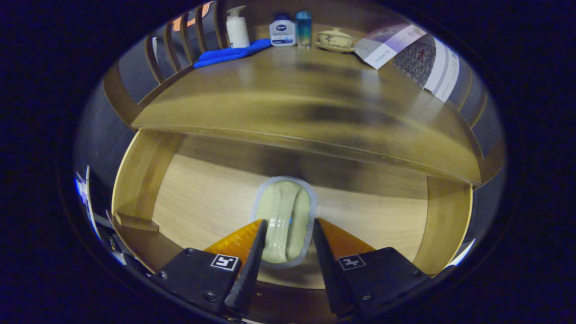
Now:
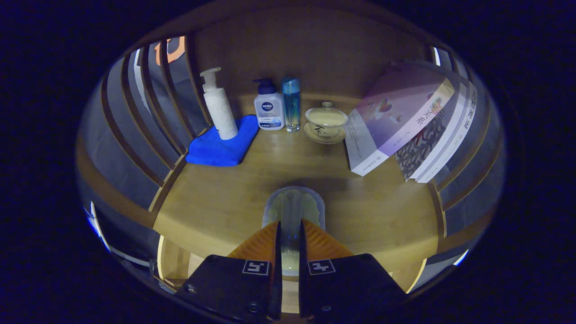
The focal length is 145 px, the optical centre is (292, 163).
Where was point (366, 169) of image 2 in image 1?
[378, 61]
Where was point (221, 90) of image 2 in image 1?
[242, 18]
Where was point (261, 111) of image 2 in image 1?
[275, 31]
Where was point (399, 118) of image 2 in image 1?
[395, 31]
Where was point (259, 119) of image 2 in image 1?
[272, 38]
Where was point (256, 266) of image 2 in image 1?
on the gripper
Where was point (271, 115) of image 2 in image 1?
[284, 34]
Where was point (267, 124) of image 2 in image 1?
[280, 41]
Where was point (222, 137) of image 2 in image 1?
[234, 47]
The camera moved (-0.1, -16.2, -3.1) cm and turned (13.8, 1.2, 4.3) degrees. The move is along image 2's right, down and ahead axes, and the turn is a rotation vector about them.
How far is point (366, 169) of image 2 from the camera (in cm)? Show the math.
In image 1: (378, 61)
Lens distortion: too large to triangulate
Depth ~ 21.0 cm
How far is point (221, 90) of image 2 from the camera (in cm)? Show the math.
In image 1: (242, 18)
Lens distortion: too large to triangulate
Depth ~ 21.7 cm
